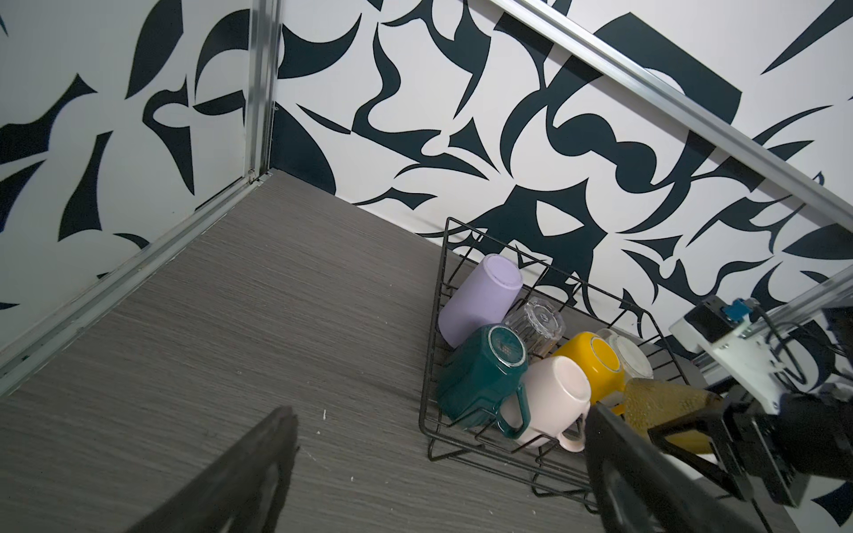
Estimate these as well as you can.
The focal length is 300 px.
- How far must the jaws travel forward to reach the level of the cream mug at (555, 380) in millimetres? Just the number.
= 180
- distance left right from fingers to the cream mug at (555, 380) in millimetres?
= right 137
- Along the approach direction, how far is the dark green glazed mug at (487, 365) past the fingertips in millimetres? Just the number.
= 169
- In which lateral direction, left or right, does the dark green glazed mug at (487, 365) sit relative to the gripper?
= right
